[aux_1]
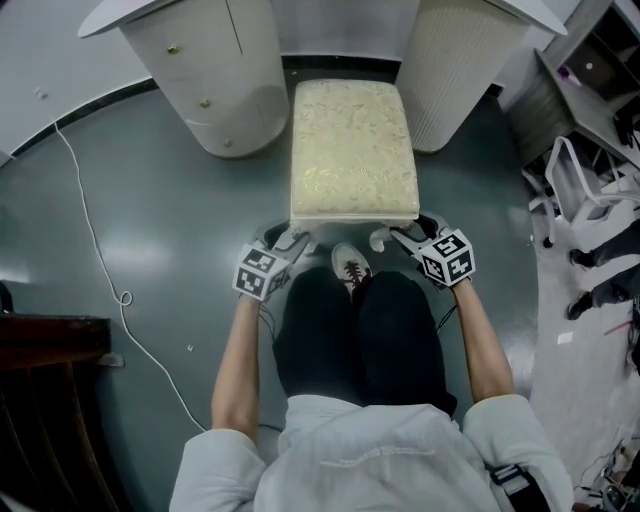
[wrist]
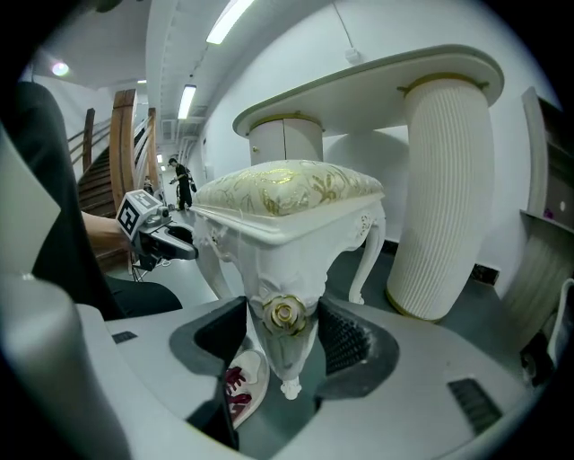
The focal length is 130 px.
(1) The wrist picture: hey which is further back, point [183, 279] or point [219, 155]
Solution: Point [219, 155].
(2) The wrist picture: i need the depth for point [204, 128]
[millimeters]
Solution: 2684 mm.
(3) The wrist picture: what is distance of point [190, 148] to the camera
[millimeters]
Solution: 4135 mm.
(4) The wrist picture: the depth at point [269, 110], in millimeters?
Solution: 444 mm.
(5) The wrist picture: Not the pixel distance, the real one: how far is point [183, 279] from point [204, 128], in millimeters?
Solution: 3848 mm.
